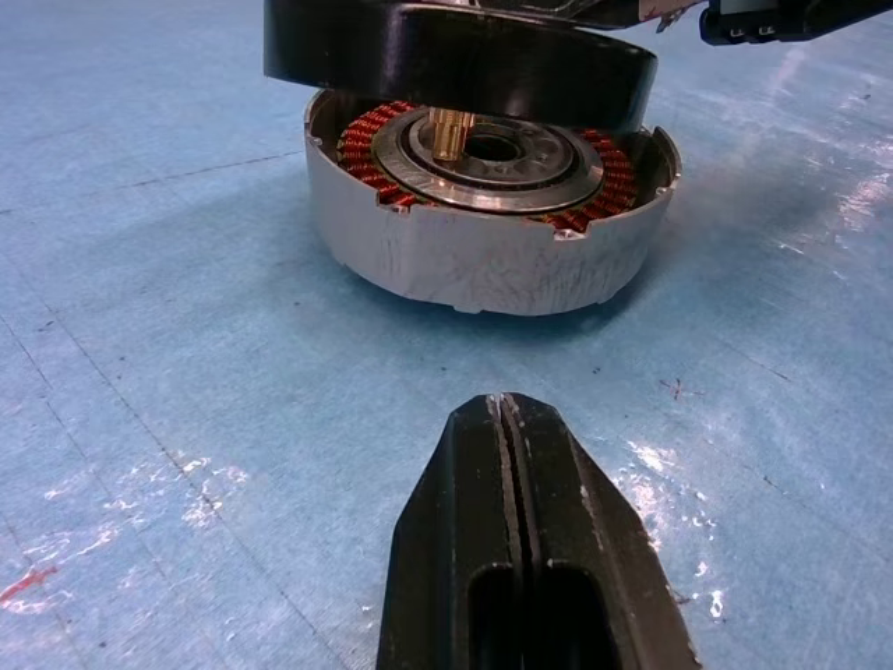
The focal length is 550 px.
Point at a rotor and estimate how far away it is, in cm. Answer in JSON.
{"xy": [461, 63], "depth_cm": 9.5}
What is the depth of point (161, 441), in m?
0.107
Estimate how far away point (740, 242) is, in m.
0.176
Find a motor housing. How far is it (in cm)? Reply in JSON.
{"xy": [482, 251], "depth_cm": 11.5}
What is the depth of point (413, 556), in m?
0.066
